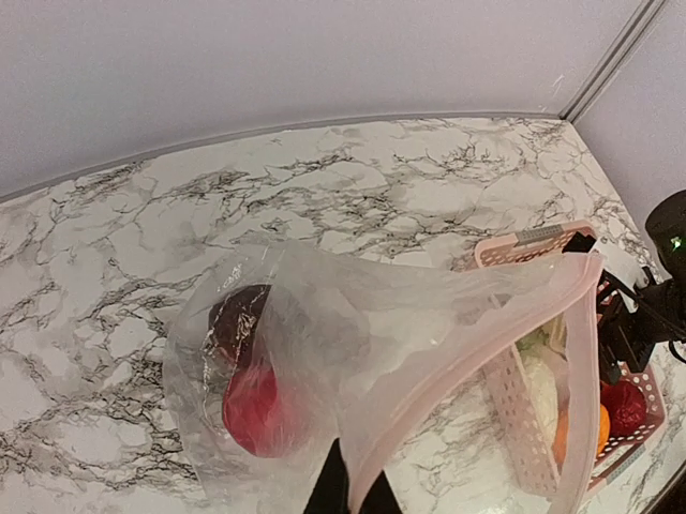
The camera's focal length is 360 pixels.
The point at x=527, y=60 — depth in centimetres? 50.4 centimetres
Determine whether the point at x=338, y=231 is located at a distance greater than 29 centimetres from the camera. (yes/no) yes
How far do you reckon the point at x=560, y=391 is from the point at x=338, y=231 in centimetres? 31.6 centimetres
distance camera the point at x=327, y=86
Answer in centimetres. 46.6 centimetres
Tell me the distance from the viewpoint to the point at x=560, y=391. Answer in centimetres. 33.4 centimetres
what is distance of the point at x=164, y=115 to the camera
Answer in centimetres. 41.0 centimetres
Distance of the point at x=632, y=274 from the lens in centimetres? 28.6 centimetres
